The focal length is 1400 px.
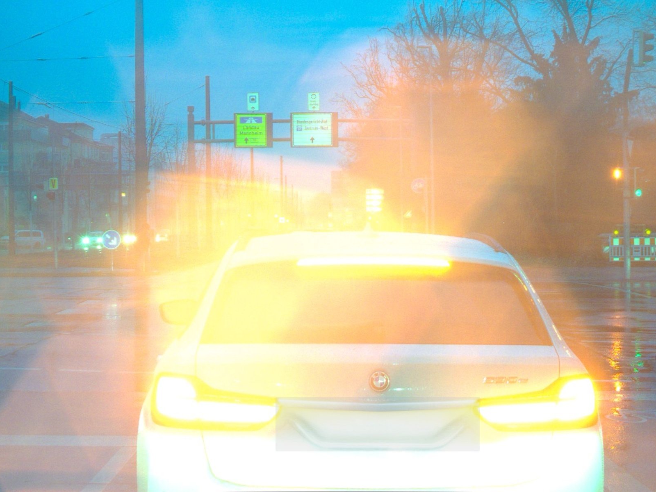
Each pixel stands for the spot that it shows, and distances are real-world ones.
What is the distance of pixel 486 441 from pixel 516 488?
0.19 metres

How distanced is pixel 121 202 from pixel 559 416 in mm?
40650

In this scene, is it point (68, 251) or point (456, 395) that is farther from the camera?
point (68, 251)

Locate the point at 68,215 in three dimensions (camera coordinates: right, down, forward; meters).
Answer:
(-9.02, -1.05, 48.87)

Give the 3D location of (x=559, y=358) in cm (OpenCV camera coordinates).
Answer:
(81, 39, 489)

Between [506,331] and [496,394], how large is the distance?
22 cm

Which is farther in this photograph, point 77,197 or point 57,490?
point 77,197

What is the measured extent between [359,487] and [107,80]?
40718 mm

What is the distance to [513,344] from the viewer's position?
4.92 meters

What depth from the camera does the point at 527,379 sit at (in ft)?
16.0

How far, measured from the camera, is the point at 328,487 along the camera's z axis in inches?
190

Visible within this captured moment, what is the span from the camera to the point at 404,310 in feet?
16.1

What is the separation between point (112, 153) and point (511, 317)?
45.0 metres

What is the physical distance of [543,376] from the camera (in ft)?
16.1

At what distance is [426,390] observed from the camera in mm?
4855

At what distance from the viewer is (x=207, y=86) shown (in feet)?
226

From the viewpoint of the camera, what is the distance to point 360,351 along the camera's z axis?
4.88m

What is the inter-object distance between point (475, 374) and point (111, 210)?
40.6 metres

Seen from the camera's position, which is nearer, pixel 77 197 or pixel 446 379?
pixel 446 379

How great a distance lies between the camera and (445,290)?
485 centimetres

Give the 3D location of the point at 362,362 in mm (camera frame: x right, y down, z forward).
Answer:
(119, 403, 4886)
